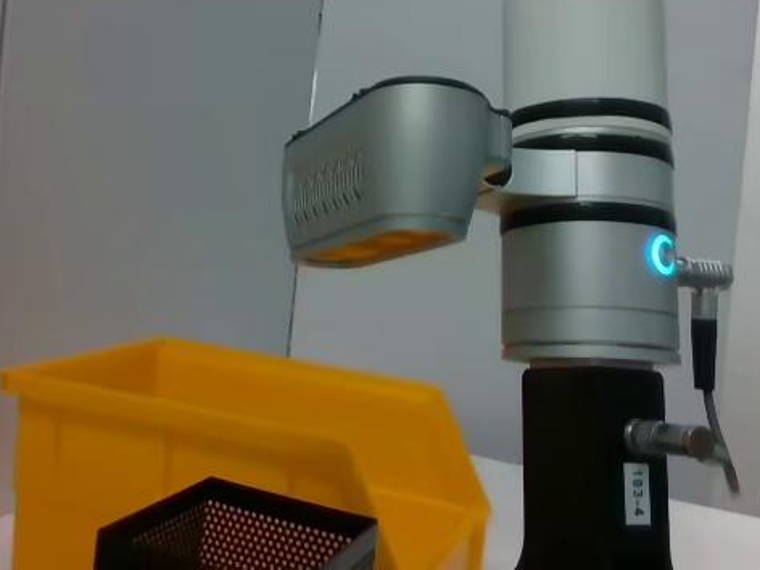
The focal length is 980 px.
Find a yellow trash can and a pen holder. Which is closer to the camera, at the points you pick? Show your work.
Yellow trash can: pixel (247, 441), depth ≈ 43.0 cm
Pen holder: pixel (239, 536), depth ≈ 37.3 cm
Comparison: 37.3 < 43.0
Closer to the camera: pen holder
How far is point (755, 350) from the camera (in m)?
2.570
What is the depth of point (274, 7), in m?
0.870
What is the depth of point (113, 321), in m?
0.693
